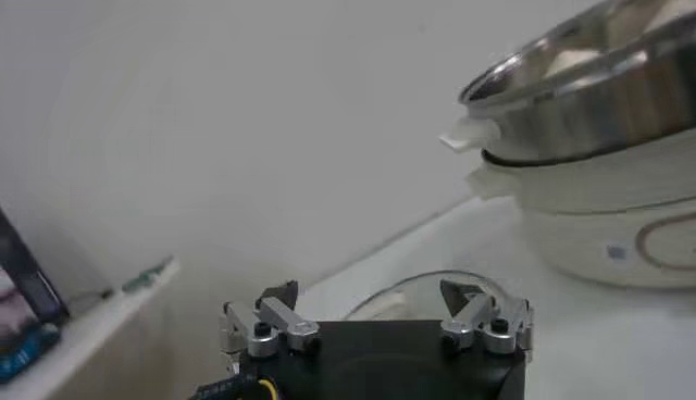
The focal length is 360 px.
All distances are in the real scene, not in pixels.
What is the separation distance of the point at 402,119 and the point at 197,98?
0.38m

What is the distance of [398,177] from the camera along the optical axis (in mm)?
700

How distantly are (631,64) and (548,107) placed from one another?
0.06 meters

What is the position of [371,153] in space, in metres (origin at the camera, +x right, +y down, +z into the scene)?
(0.044, -0.099, 0.687)

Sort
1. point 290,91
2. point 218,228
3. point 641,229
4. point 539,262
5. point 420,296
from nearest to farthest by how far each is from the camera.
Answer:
point 641,229
point 539,262
point 420,296
point 290,91
point 218,228

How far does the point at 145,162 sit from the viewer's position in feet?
2.29

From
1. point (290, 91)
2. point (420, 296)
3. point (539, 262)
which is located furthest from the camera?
point (290, 91)

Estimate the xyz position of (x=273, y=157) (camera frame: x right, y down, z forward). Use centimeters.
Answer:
(-14.4, -9.4, 69.2)

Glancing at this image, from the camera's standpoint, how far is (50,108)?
0.67m

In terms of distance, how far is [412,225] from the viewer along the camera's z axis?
0.73 m

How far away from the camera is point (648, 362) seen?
0.892ft

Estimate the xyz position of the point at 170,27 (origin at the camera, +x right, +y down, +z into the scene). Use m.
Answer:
(-0.314, -0.314, 0.628)

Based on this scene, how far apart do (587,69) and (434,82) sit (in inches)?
16.31

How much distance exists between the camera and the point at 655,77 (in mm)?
236

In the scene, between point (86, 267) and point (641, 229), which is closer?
point (641, 229)

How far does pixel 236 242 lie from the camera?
745 mm

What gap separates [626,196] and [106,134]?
806mm

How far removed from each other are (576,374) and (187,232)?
0.69 meters

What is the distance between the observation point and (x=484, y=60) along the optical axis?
0.63m

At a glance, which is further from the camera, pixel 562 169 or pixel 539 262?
pixel 539 262

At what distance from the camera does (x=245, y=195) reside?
0.71 meters

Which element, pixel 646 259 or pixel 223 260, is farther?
pixel 223 260

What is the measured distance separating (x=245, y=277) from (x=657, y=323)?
67.4cm
